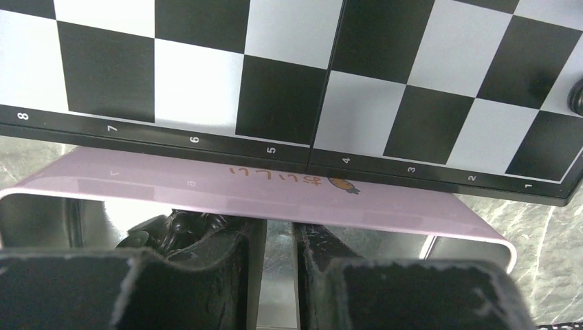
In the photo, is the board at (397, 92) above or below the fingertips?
above
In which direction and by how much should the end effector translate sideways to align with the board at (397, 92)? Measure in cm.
right: 4.9 centimetres
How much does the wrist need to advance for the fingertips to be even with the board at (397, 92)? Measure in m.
0.019 metres
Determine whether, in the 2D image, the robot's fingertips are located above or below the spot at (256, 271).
above
